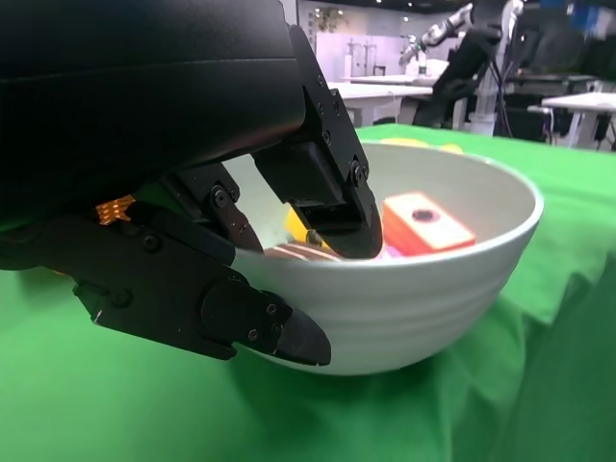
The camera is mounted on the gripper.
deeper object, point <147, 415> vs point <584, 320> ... Point <584, 320>.
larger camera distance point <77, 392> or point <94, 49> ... Point <77, 392>.
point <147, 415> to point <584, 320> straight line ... 301mm.
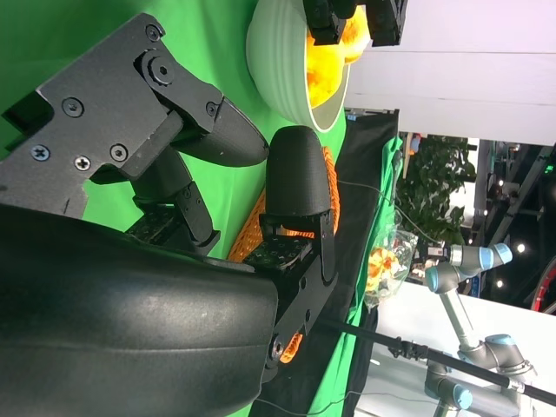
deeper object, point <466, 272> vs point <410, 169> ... Point <410, 169>.
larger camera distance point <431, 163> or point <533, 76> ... Point <431, 163>.
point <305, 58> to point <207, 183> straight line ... 168mm.
